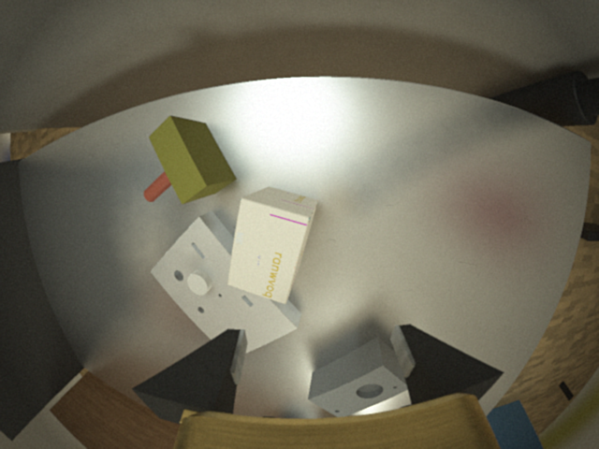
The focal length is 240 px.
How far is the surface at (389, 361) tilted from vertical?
0 deg
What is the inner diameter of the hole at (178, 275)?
1.6 cm
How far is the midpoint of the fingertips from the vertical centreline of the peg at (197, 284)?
16.9 cm
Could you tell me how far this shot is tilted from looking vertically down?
18 deg
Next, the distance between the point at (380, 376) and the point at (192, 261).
27.8 cm
